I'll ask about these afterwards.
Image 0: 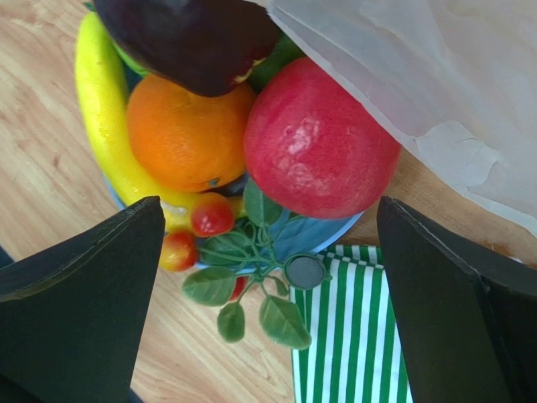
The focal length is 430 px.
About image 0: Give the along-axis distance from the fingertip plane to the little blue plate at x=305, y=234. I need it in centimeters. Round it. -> ~4 cm.
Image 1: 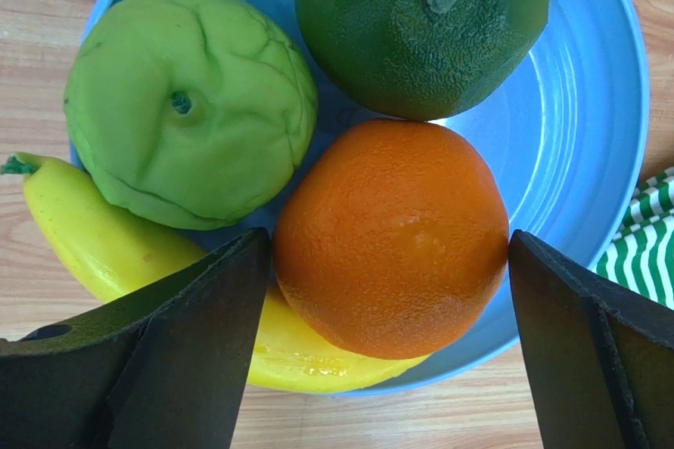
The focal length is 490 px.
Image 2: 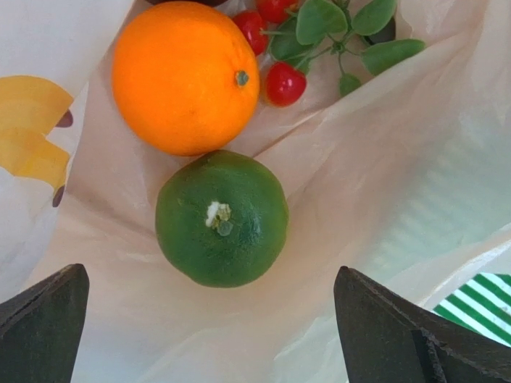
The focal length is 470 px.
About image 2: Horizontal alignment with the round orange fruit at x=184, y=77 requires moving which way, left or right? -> Left.
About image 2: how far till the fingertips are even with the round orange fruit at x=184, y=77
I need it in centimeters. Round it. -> ~11 cm.
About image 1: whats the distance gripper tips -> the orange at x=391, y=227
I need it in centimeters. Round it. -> ~3 cm.
